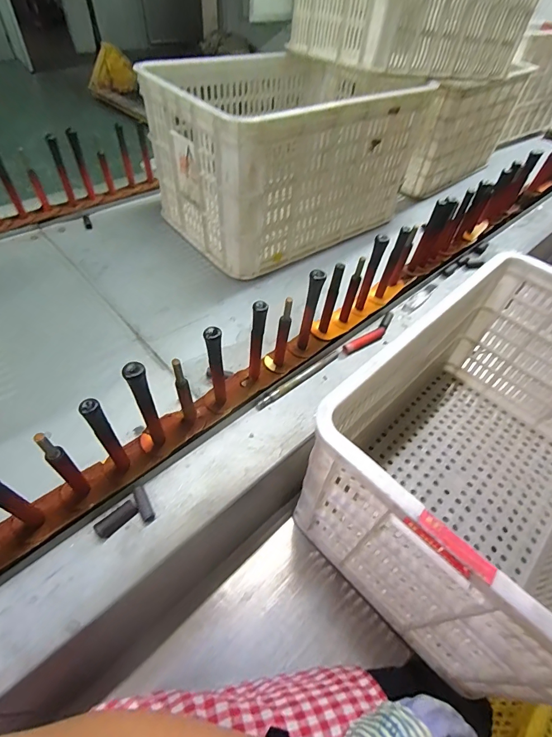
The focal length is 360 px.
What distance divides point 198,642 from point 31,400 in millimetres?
423

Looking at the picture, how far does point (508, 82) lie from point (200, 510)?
1.429 metres

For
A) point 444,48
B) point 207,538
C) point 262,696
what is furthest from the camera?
point 444,48

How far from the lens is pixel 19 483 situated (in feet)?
1.678

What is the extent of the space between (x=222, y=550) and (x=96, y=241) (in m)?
0.686

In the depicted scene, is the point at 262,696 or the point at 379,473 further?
the point at 262,696

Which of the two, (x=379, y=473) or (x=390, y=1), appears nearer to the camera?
(x=379, y=473)

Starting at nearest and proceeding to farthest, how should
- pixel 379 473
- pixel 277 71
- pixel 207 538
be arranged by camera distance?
pixel 379 473, pixel 207 538, pixel 277 71

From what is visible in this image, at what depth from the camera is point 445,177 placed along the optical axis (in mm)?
1115

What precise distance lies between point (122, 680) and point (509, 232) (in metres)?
1.236

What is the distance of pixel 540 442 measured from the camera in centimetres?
75.9

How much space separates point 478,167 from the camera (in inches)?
49.09

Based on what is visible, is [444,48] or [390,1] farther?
[444,48]

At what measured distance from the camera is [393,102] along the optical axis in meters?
0.701

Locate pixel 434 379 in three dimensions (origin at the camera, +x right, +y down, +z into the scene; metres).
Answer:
(0.370, 0.027, 0.843)

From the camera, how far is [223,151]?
0.580m

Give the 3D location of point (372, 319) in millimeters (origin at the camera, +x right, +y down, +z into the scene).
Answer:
(184, -94, 691)

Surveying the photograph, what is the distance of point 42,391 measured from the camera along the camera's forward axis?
54.7 cm

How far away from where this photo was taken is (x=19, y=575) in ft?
1.272

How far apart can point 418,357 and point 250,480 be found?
0.329m

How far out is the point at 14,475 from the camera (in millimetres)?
505

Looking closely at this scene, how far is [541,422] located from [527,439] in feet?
0.164

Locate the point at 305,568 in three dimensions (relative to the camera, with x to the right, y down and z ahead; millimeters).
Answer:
(48, 322, 585)
